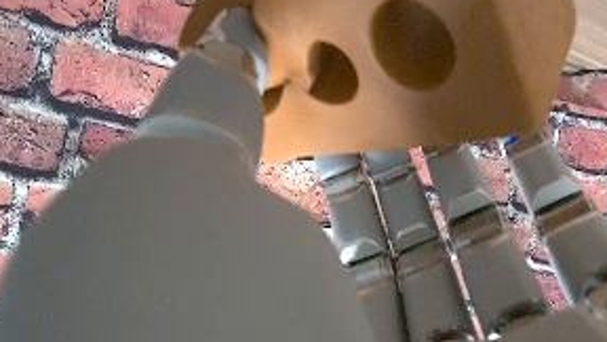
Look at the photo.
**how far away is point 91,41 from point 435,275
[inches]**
About 19in.

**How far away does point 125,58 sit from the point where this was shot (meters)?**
About 0.53m.

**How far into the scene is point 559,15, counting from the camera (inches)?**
About 3in.

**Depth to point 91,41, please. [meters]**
About 0.52m.

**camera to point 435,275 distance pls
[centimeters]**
About 11cm.

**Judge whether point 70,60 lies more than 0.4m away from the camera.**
Yes.

